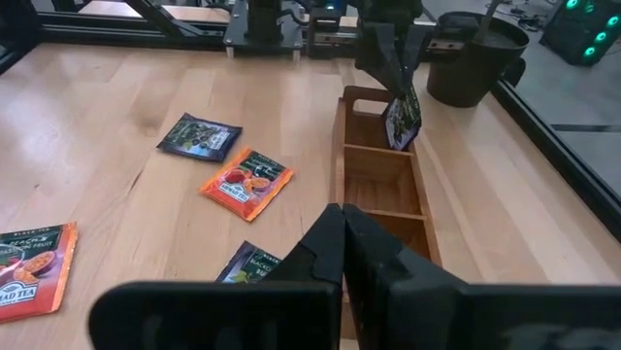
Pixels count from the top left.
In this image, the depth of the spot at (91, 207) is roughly 288 millimetres.
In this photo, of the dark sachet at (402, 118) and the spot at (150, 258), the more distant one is the dark sachet at (402, 118).
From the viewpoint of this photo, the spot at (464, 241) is 299 millimetres away.
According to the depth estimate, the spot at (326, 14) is 324 millimetres from the camera.
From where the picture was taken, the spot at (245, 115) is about 407 millimetres away.
